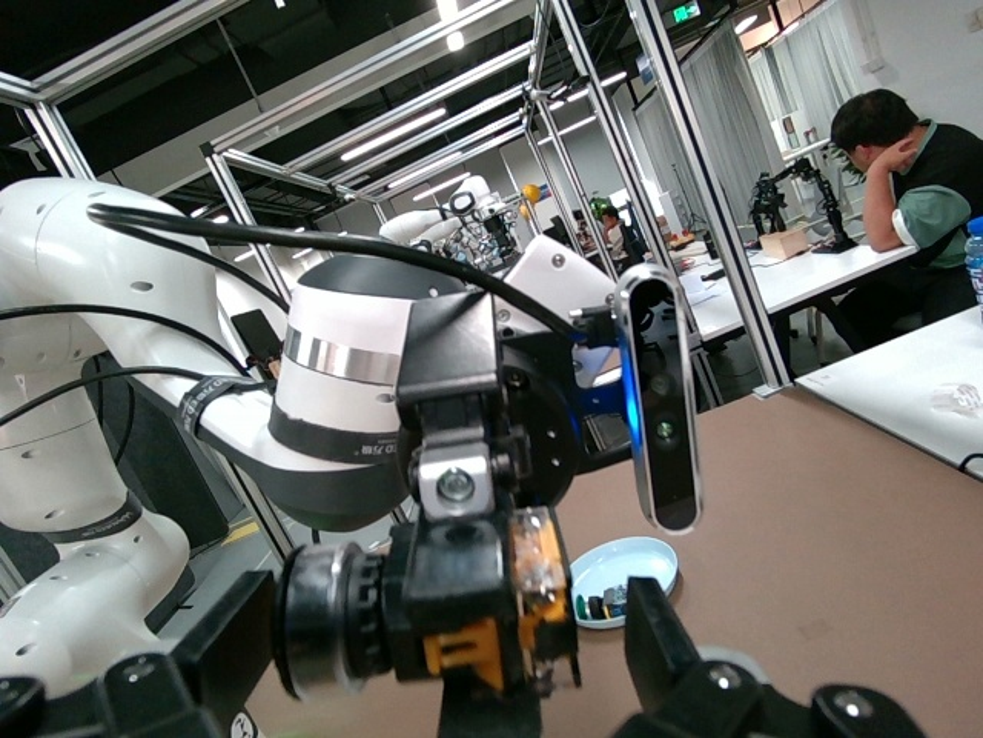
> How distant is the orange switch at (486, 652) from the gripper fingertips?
Looks like 27mm.
